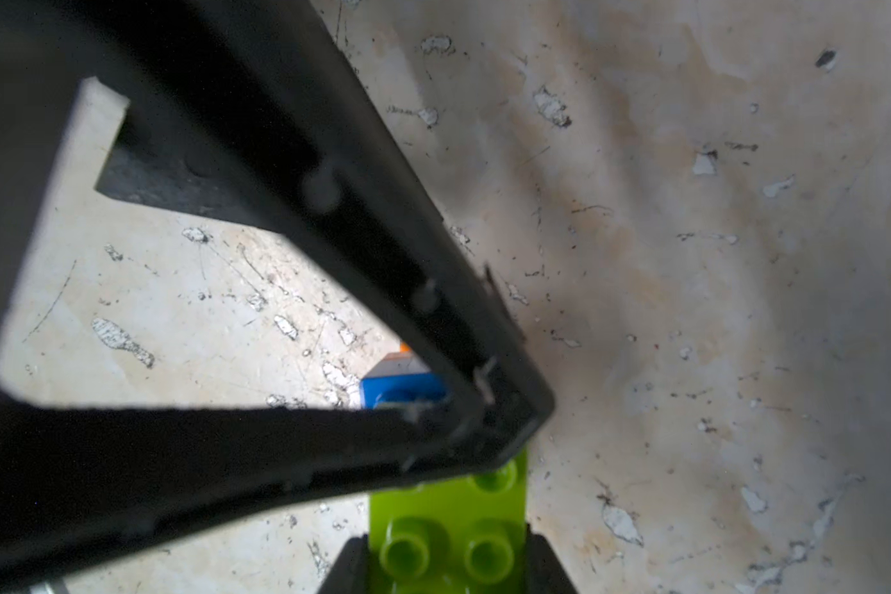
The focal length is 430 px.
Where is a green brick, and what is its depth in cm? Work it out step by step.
Pixel: (445, 539)
Edges: (370, 579), (522, 580)
Span in the image = √((522 - 370)² + (580 - 579)²) = 152 px
Actual span ≈ 2.8 cm
Distance = focal length × actual span / span in the image = 430 × 2.8 / 152 = 7.9 cm
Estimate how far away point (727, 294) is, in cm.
14.5
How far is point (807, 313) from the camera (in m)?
0.14
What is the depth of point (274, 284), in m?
0.16
